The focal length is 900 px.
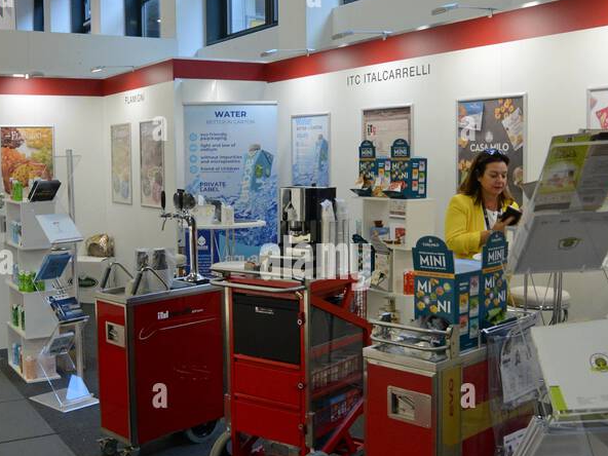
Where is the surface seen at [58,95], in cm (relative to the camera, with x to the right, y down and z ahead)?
(-300, -160, 1123)

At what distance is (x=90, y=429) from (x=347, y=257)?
1.95m

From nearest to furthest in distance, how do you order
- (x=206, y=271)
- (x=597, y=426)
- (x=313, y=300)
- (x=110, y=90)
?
1. (x=597, y=426)
2. (x=313, y=300)
3. (x=206, y=271)
4. (x=110, y=90)

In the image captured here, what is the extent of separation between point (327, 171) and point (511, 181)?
2.60m

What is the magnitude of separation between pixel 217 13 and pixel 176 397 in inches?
287

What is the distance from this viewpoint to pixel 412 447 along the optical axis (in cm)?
302

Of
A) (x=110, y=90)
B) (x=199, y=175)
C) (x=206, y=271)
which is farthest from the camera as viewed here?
(x=110, y=90)

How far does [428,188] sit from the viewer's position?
7.36m

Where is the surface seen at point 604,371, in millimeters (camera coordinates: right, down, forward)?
(589, 281, 1743)

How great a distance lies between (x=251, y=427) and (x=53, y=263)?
7.89ft

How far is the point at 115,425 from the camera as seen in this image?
15.8 ft

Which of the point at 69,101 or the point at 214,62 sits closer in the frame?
the point at 214,62

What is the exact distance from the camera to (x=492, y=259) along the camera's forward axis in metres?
3.24

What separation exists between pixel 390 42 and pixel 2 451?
4613mm

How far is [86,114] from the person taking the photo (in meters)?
11.4

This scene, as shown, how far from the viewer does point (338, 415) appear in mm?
4131

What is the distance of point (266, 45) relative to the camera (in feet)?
32.7

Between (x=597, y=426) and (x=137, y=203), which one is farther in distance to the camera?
(x=137, y=203)

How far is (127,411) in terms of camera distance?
4.72 metres

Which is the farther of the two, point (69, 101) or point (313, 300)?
point (69, 101)

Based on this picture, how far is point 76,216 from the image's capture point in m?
11.4

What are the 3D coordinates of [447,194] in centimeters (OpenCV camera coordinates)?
(113, -26, 717)

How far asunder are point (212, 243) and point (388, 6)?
2.61 m
